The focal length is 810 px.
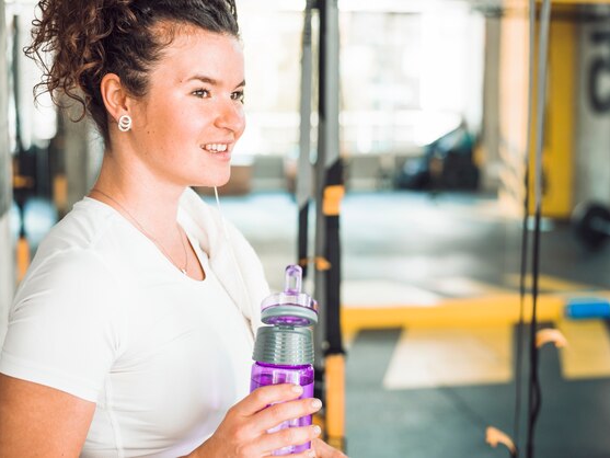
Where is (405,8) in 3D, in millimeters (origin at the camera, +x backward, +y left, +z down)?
(-12585, -1572, -3444)

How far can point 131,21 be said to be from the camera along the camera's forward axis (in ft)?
3.18

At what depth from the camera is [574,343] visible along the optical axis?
14.3ft

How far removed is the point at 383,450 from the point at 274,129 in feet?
38.8

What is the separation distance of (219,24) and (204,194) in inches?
426

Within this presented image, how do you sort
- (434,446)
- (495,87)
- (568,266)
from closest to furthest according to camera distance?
(434,446), (568,266), (495,87)

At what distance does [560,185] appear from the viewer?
9.63 meters

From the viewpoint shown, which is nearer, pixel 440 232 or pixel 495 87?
pixel 440 232

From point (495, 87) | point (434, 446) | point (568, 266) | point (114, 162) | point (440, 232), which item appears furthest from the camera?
point (495, 87)

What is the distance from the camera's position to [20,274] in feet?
10.6

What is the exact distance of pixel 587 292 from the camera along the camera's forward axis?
541cm

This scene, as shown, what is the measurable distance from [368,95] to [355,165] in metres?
1.71

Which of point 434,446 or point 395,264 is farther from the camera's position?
point 395,264

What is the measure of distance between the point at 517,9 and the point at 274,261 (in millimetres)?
4104

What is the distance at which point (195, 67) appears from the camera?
99cm

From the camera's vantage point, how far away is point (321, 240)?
193 cm

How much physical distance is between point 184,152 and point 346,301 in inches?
171

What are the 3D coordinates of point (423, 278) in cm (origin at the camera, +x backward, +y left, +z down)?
(-632, -93, 39)

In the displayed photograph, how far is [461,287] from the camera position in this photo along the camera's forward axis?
5.98m

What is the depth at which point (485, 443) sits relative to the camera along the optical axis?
122 inches

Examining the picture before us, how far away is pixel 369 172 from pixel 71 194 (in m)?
6.15

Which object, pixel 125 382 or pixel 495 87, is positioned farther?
pixel 495 87

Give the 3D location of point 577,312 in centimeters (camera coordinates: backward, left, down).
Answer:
(-351, -119, 36)
